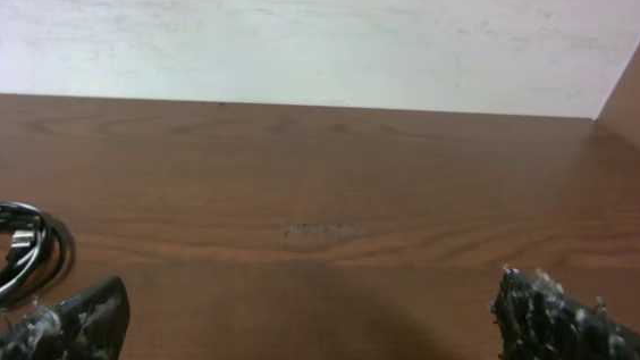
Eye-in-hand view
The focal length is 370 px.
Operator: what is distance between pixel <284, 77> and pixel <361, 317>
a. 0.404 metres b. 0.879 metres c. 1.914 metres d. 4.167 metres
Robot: a
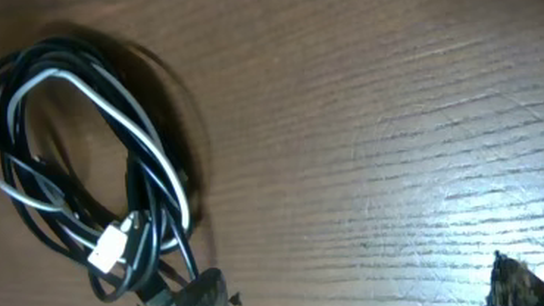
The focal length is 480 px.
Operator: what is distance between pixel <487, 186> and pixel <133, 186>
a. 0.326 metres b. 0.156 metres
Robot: b
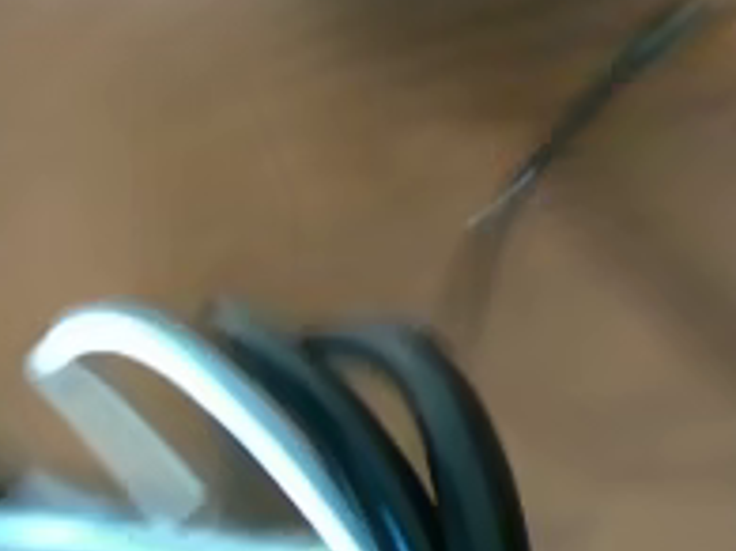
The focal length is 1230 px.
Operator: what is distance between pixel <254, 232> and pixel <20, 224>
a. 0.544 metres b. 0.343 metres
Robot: b
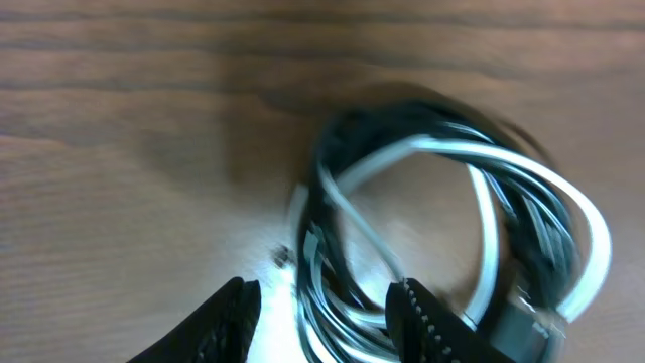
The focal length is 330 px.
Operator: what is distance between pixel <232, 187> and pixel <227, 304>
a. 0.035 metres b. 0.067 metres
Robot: b
